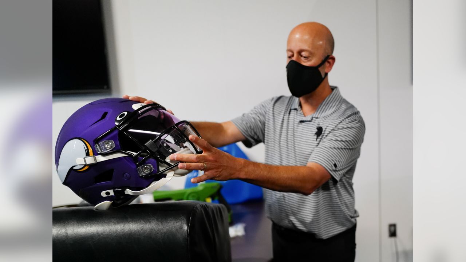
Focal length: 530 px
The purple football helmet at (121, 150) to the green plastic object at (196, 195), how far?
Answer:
About 0.80 m.
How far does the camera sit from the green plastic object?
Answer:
About 1.90 m.
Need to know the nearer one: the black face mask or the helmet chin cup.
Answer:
The helmet chin cup.
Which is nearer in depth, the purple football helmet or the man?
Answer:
The purple football helmet.
